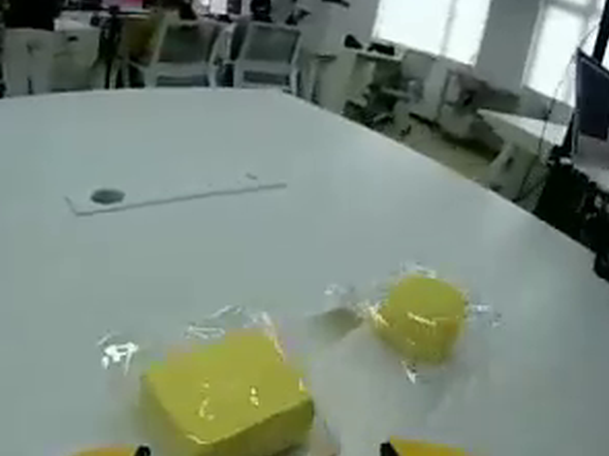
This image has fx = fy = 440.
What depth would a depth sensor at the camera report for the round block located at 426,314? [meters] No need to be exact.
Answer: 0.35 meters
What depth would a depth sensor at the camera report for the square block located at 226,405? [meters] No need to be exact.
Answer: 0.22 meters
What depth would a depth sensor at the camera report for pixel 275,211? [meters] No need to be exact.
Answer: 0.54 meters
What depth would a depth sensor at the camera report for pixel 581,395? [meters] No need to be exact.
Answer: 0.34 meters
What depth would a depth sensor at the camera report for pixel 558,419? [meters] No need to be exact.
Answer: 0.31 meters
